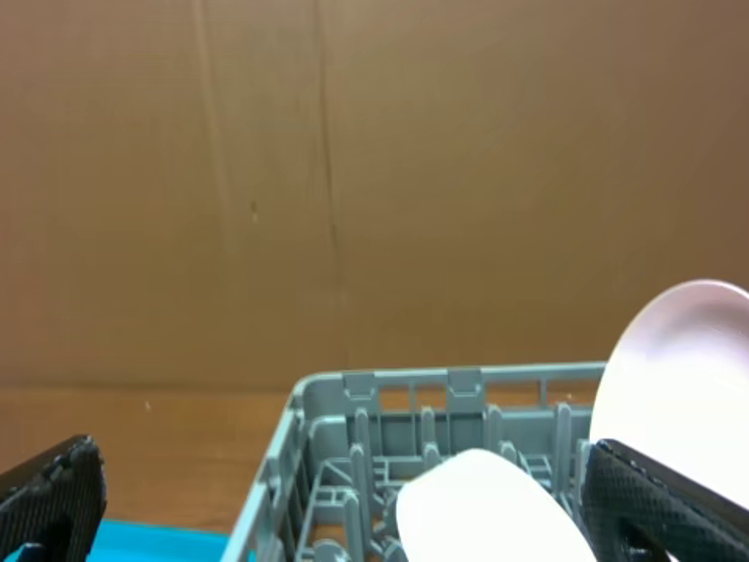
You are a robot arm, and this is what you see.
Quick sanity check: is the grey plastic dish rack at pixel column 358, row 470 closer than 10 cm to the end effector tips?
Nope.

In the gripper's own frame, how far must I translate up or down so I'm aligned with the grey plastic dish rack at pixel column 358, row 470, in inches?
The up/down offset of the grey plastic dish rack at pixel column 358, row 470 from the tool axis, in gripper coordinates, is 8 in down.

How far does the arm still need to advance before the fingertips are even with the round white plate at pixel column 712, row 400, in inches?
The round white plate at pixel column 712, row 400 is 7 in ahead.

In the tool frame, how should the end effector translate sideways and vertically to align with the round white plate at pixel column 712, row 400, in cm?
To line the gripper up with the round white plate at pixel column 712, row 400 in its own frame, it should move 22 cm to the right and 12 cm down.

